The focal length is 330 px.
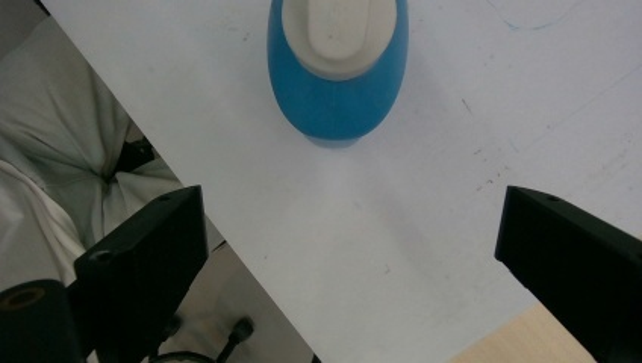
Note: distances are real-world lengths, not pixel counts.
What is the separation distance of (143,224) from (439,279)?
0.901ft

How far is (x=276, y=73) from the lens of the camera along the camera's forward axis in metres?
0.119

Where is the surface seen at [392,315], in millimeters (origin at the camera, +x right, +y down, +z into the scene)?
(67, 121, 297)

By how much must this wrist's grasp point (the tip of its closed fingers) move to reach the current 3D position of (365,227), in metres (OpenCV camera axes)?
(0.032, 0.032, 0.177)

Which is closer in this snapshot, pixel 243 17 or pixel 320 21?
pixel 320 21

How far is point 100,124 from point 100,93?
1.73 inches

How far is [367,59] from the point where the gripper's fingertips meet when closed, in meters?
0.047

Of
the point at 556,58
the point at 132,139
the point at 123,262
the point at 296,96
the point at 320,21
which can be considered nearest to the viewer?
the point at 123,262

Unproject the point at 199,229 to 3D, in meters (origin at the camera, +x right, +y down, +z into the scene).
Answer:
(-0.034, 0.013, 0.094)

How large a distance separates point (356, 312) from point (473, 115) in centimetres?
20.1

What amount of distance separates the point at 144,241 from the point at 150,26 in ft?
0.906

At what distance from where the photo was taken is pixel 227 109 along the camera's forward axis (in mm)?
283

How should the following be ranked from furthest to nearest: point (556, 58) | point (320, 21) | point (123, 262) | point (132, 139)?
1. point (132, 139)
2. point (556, 58)
3. point (320, 21)
4. point (123, 262)

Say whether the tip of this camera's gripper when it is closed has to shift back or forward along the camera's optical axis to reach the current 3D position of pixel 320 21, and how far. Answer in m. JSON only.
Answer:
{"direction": "back", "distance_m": 0.027}

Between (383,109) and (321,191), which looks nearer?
(383,109)

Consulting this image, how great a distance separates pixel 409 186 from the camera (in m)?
0.285

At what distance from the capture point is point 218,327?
3.354 feet

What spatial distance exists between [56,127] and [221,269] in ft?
2.228

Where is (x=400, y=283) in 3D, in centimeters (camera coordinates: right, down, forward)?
(7.3, 9.1, 29.4)

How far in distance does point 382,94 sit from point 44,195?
44.4cm

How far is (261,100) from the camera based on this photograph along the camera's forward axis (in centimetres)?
28.1

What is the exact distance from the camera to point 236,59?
0.912 feet

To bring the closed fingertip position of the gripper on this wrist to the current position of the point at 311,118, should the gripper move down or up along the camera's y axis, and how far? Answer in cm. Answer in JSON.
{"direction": "up", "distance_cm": 3.2}

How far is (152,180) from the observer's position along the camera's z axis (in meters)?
0.445

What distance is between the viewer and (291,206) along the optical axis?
0.951 ft

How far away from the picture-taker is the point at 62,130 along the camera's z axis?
1.388 ft

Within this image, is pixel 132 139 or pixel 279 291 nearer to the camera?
pixel 279 291
